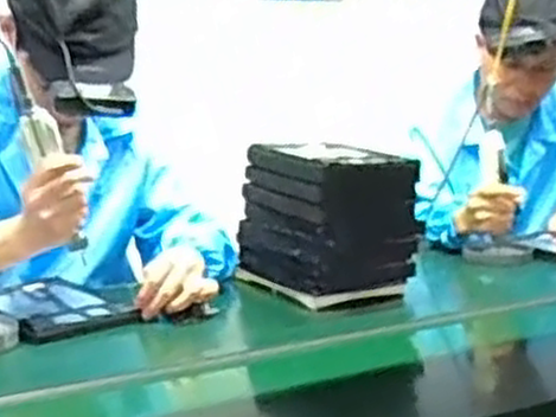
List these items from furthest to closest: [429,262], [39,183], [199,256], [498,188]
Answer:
[429,262], [498,188], [199,256], [39,183]

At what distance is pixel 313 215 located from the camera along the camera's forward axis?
1.201 meters

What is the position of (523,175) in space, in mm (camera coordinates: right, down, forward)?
(460, -61, 1733)

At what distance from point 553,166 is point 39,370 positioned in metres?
1.071

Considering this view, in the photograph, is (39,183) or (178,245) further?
(178,245)

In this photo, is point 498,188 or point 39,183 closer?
point 39,183

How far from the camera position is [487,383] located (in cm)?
147.2

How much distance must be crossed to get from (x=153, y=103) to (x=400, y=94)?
499mm

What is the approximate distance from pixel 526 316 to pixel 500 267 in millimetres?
232

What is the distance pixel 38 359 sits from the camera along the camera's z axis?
3.694 feet

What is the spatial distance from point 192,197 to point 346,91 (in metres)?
0.383

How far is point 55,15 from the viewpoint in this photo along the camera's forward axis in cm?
116.3

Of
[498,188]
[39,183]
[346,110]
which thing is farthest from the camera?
[346,110]

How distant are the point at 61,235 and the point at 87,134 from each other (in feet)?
1.125

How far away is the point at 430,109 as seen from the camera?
1.764 m

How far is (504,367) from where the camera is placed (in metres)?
1.730

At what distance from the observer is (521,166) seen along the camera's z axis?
172.4 centimetres

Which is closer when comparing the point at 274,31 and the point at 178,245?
the point at 178,245

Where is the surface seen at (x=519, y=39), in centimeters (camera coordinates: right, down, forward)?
(40.1, -27.8, 155.4)

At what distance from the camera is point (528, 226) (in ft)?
5.805

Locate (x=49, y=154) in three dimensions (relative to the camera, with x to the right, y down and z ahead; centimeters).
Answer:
(-26.1, -6.0, 107.5)

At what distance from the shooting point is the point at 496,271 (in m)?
1.516

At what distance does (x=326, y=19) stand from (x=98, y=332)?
886mm
